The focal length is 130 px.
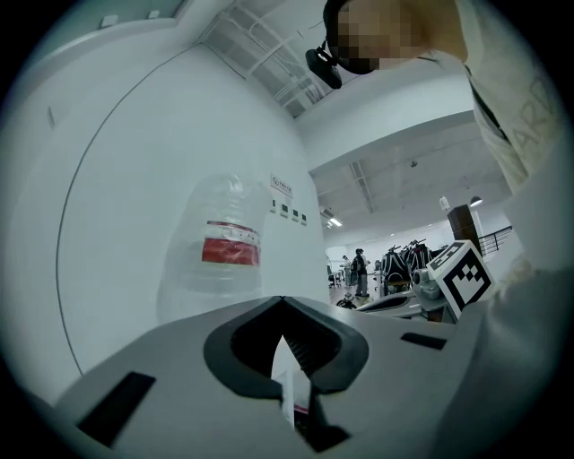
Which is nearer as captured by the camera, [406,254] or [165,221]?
[165,221]

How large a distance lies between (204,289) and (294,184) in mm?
1129

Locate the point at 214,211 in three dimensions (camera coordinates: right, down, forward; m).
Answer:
(-0.184, -0.048, 0.325)

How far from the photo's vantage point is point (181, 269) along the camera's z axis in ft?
0.972

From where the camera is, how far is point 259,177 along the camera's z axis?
2.781 feet

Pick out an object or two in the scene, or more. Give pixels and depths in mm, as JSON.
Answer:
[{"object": "bottle", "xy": [224, 254], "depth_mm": 304}]

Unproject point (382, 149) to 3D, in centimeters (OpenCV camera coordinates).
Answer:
(111.2, -92.7, 122.4)

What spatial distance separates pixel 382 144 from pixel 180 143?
70.64 inches

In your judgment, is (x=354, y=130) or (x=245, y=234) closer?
(x=245, y=234)

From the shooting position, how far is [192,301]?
0.280 metres

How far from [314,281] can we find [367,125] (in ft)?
5.919

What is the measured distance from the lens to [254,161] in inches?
32.85

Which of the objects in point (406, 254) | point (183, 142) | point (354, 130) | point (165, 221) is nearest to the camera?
point (165, 221)

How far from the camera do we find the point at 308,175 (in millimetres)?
1565

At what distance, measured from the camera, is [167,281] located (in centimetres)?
30.6

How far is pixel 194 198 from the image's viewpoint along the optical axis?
34.3cm

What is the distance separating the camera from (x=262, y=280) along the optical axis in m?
0.688

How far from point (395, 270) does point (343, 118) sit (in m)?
2.602
